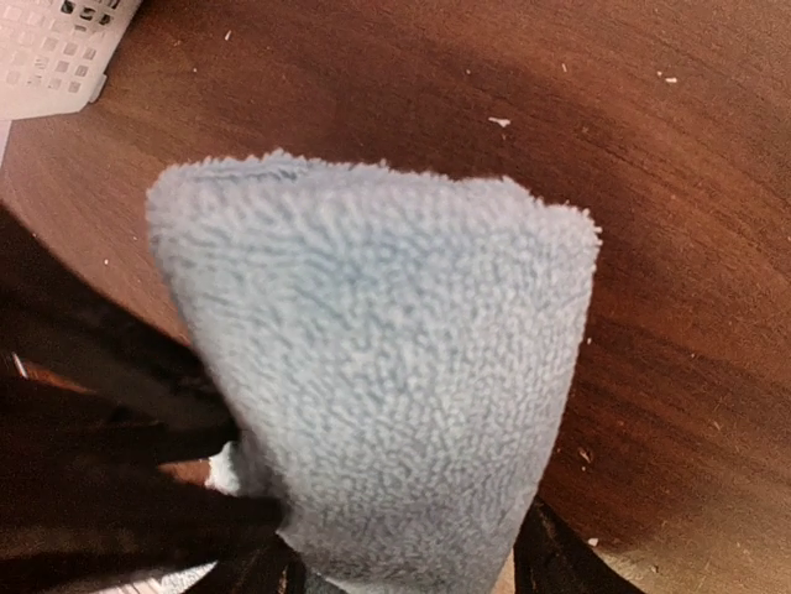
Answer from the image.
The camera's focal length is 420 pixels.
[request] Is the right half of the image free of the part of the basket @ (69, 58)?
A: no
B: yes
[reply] B
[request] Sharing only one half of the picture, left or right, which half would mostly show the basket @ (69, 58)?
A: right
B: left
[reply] B
